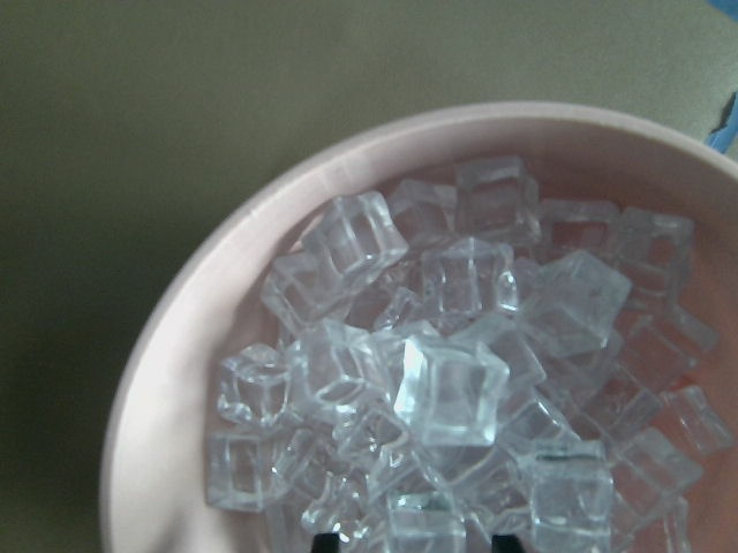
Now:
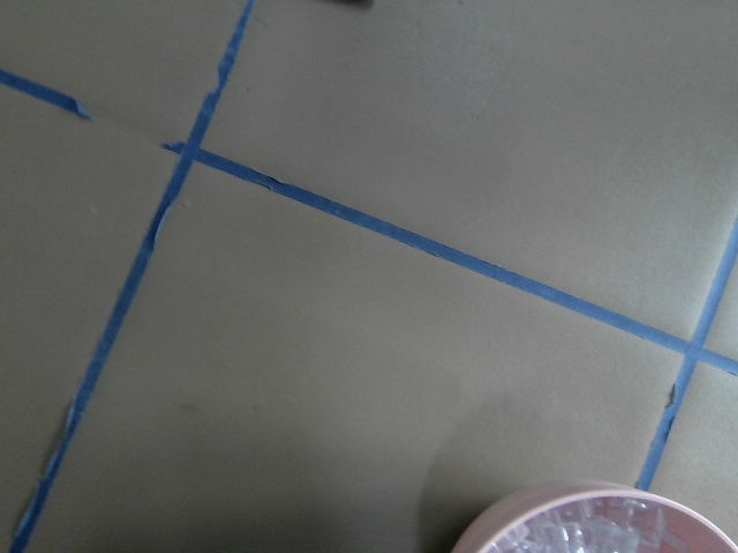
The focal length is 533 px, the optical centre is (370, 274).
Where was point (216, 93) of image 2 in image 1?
out of view
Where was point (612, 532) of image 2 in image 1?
[573, 266]
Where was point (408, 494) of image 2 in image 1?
[221, 207]
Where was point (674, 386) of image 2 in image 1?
[732, 93]
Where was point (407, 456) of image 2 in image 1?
[227, 138]
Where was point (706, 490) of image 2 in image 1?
out of view
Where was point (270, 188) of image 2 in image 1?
out of view
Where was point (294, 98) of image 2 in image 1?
out of view
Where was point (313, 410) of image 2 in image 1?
[58, 22]
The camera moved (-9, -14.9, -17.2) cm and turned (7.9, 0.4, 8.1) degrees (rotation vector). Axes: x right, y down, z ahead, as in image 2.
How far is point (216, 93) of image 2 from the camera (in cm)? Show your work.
In image 1: out of view, so can't triangulate
Depth ≈ 38.5 cm
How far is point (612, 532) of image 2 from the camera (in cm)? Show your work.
In image 1: (573, 266)
Lens distortion: small
Without the rotation = (573, 266) rotated by (-7.9, -0.4, -8.1) degrees = (572, 311)
Disparity in y = 311 − 532 = -221 px
Pixels from centre = 311 − 274 = 37 px
Depth = (focal length × move down − pixels from centre × move ahead) ÷ disparity = (533 × (-14.9) − 37 × (-17.2)) ÷ (-221) = (-7941.7 − (-636.4)) ÷ (-221) = -7305.3 ÷ (-221) = 33.1 cm
